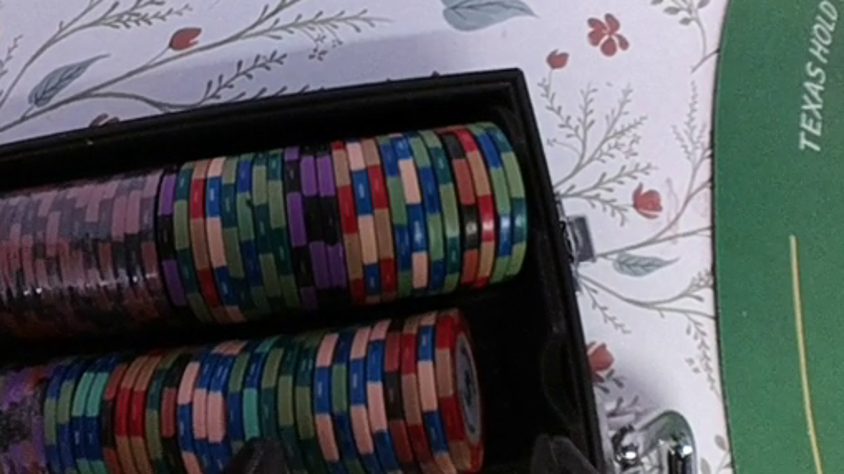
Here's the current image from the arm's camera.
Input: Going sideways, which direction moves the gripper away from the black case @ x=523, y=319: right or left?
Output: left
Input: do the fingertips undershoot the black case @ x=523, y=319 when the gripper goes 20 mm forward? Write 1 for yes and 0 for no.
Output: 1
